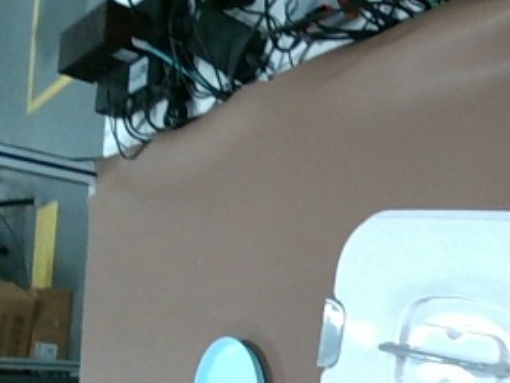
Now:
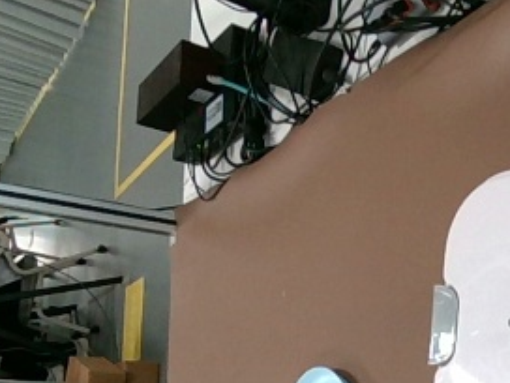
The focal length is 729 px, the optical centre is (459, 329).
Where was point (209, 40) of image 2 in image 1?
[133, 1]
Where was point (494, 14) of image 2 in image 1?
[403, 38]
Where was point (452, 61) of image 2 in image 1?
[364, 75]
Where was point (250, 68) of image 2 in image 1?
[175, 39]
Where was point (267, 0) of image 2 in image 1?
out of view
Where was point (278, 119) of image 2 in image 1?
[201, 93]
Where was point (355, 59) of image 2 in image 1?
[278, 47]
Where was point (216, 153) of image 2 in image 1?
[139, 112]
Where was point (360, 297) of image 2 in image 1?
[270, 278]
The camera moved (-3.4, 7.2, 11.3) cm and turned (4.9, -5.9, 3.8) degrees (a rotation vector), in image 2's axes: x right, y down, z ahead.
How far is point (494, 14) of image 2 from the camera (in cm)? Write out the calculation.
Match in image 1: (403, 38)
Lens distortion: small
With the camera's turn undone = (403, 38) rotated by (-4.9, 5.9, -3.8) degrees = (462, 111)
Parallax in y = 111 - 14 = 97 px
Pixels from centre = 111 - 329 = -218 px
Depth = (focal length * move down - pixels from centre * move ahead) / parallax = (729 * 7.2 - (-218) * 11.3) / 97 = (5248.8 - (-2463.4)) / 97 = 7712.2 / 97 = 79.5 cm
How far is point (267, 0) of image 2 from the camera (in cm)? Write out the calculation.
Match in image 1: out of view, so can't triangulate
Depth by eye ≈ 113.0 cm
